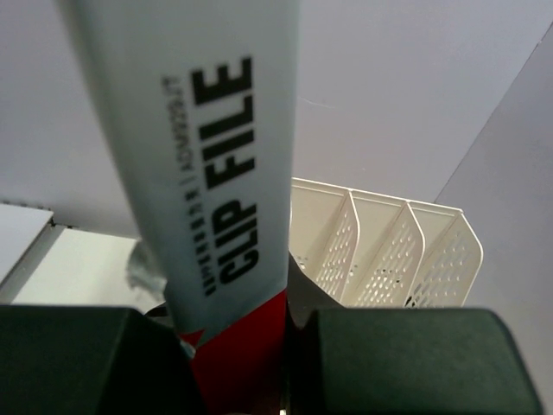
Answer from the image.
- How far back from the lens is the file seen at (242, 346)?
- 8 cm
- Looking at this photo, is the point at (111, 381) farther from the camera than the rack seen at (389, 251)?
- no
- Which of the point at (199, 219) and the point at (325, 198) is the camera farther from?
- the point at (325, 198)
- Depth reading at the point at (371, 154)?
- 60 cm
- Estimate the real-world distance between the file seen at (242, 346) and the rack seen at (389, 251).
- 43 cm
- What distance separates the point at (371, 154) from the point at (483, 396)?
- 60 cm
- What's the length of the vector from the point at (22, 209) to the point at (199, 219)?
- 75 cm
